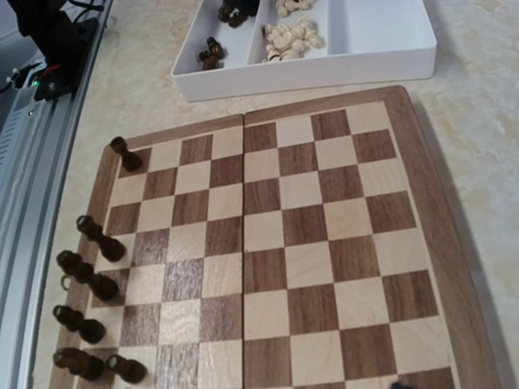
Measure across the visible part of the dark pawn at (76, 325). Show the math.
Actual span ≈ 1.4 cm
Edge pixels: (72, 332), (83, 314)
Span in pixels = √((83 − 72)² + (332 − 314)²) = 21 px
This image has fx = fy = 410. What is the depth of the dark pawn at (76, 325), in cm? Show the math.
Distance from the camera = focal length × actual span ÷ span in pixels = 410 × 1.4 ÷ 21 = 27.3 cm
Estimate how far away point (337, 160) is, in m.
0.311
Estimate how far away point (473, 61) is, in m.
0.374
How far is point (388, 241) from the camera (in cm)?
26.2
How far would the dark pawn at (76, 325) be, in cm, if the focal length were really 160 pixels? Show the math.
Distance from the camera = focal length × actual span ÷ span in pixels = 160 × 1.4 ÷ 21 = 10.7 cm
